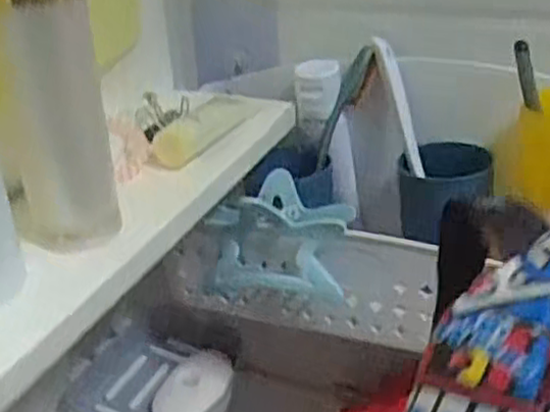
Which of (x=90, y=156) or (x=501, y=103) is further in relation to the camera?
(x=501, y=103)

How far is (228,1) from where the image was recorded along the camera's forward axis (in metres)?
0.548

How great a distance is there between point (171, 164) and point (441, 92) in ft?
0.634

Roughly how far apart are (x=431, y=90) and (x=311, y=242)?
138 mm

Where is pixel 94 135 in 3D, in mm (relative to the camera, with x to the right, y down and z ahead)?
(-88, -35, 356)

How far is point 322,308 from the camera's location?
1.573 ft

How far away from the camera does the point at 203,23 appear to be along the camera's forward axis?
55.8 cm

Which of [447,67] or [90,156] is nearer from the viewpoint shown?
[90,156]

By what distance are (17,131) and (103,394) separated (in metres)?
0.257

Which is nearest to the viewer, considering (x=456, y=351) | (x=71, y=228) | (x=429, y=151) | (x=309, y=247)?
(x=456, y=351)

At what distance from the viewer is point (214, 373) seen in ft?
1.802

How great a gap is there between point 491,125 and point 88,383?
340 millimetres

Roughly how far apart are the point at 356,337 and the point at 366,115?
0.509 ft

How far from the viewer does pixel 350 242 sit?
448 mm

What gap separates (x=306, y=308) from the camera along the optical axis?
1.596ft

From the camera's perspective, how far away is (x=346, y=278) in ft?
1.514

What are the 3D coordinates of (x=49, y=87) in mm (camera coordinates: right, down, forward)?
(-104, -55, 338)

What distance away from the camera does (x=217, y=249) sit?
0.503 m

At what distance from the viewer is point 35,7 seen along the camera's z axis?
12.50 inches

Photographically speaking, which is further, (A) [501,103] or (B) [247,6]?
(B) [247,6]

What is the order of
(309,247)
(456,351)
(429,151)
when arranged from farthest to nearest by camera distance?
(429,151), (309,247), (456,351)

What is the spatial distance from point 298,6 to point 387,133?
11.3cm

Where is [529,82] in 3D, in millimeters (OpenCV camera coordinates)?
(154, -75, 439)
